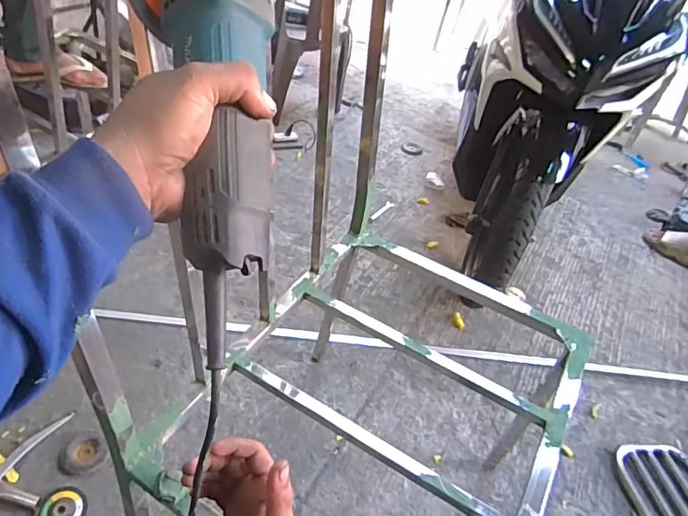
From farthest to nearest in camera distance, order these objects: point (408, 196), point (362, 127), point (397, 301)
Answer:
point (408, 196), point (397, 301), point (362, 127)

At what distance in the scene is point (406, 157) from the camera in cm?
227.4

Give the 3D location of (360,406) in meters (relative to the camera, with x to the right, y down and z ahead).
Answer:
(0.038, 0.374, 1.252)

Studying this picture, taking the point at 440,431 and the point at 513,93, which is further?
the point at 513,93

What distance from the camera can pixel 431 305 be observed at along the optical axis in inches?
62.10

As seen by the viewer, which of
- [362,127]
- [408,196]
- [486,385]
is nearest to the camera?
[486,385]

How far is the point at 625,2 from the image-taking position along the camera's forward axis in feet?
3.998

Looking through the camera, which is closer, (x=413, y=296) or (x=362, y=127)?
(x=362, y=127)

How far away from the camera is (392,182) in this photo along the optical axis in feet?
6.866

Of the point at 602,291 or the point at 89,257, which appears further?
the point at 602,291

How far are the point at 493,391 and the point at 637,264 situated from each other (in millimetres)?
1539

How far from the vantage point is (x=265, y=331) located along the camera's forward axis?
792 millimetres

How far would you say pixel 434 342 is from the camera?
1.485 meters

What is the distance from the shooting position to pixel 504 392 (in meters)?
0.810

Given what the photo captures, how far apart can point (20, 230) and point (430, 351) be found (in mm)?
672

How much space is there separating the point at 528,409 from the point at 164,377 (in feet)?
2.749

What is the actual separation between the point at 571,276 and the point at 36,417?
173.5 cm

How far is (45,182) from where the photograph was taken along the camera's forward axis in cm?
25.3

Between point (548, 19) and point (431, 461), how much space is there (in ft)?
3.523

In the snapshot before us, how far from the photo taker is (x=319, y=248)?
87.8 centimetres

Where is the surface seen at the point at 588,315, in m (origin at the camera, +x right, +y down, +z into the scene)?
(0.809, 0.196, 1.740)

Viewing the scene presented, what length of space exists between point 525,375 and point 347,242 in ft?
2.529

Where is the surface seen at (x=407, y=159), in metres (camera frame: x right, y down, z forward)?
(0.267, -0.426, 2.254)
